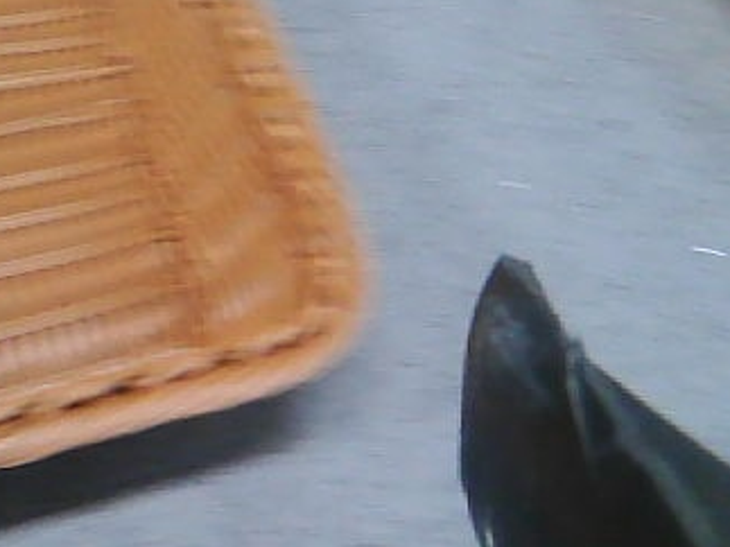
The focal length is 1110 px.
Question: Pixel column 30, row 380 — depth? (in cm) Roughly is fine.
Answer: 32 cm.

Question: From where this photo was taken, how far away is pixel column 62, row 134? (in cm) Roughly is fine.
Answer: 38 cm.

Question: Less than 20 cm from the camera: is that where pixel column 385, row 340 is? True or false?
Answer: False.

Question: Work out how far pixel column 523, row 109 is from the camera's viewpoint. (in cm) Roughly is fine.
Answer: 43 cm.

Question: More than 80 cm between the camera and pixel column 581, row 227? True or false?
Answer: False.

